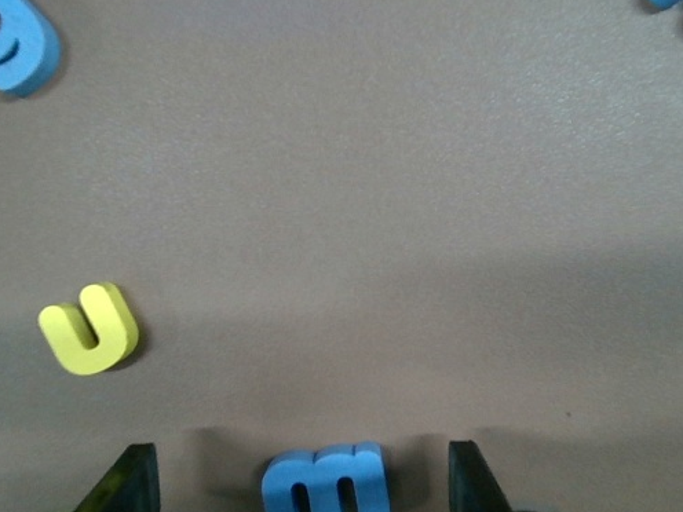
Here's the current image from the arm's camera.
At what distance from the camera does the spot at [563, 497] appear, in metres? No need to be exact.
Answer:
0.16 metres
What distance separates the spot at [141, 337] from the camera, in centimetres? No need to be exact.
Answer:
16 centimetres
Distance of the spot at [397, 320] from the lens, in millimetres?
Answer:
158 millimetres
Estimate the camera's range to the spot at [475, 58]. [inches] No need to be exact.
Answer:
6 inches
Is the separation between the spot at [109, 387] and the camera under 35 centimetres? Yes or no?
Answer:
yes
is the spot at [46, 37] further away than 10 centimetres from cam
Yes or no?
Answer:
yes
